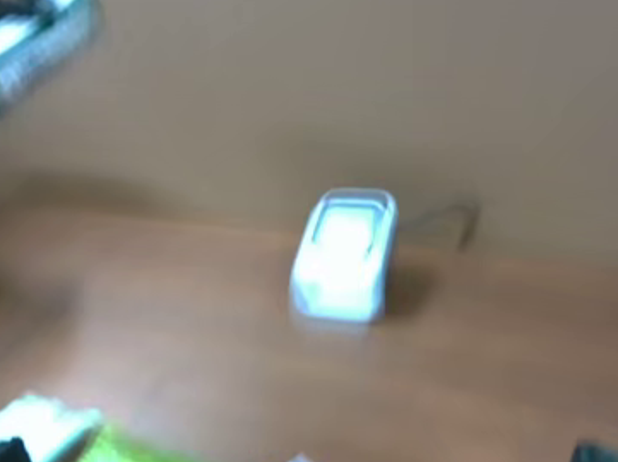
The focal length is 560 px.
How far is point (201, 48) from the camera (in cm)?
69.1
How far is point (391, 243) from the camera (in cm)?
61.2
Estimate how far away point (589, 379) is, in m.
0.49
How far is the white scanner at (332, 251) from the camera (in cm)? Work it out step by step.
Real size ≈ 9.7 cm
Opposite edges: (300, 247), (388, 259)
Apparent size = √((388 - 300)² + (259 - 247)²) = 89 px
Distance = focal length · real size / apparent size = 560 · 9.7 / 89 = 61.0 cm
